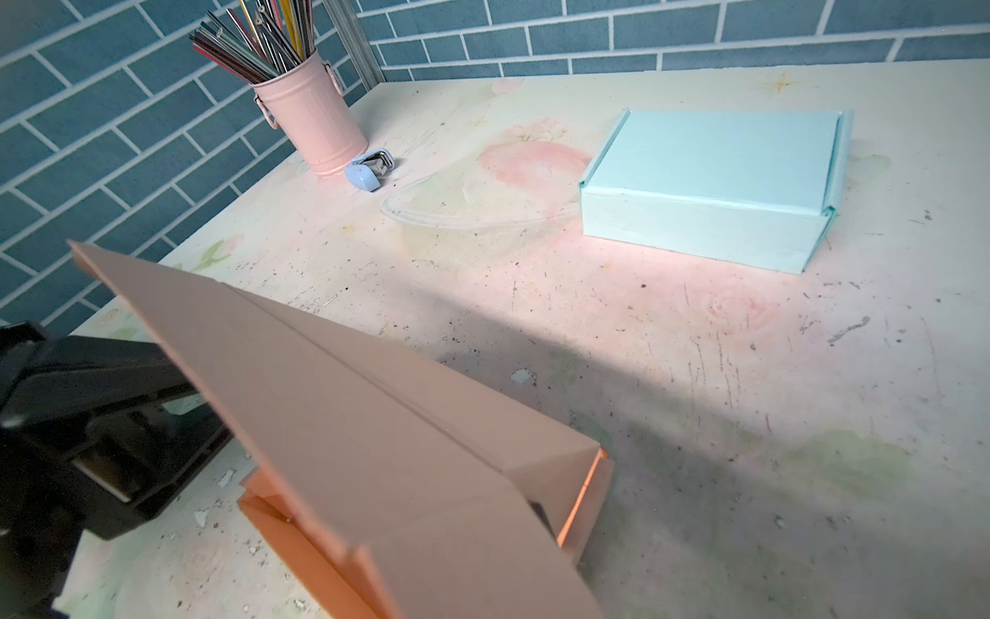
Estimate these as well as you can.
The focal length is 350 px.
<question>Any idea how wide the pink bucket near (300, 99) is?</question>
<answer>Around 8.5 centimetres</answer>
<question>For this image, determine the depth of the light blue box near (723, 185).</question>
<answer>Around 22.7 centimetres</answer>
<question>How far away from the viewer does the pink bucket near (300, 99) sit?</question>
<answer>Around 43.1 centimetres</answer>
